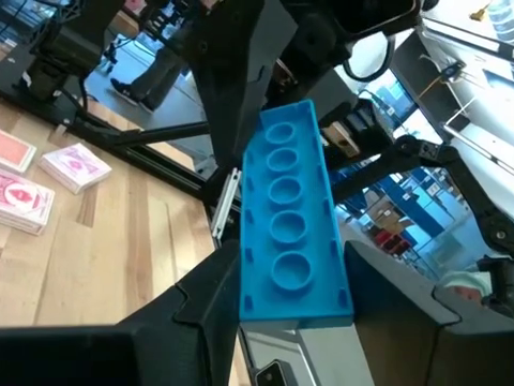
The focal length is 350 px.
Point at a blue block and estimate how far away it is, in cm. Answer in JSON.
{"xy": [293, 280], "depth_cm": 10.6}
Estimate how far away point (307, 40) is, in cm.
19.5
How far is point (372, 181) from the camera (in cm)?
73.8
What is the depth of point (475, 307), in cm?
6.5
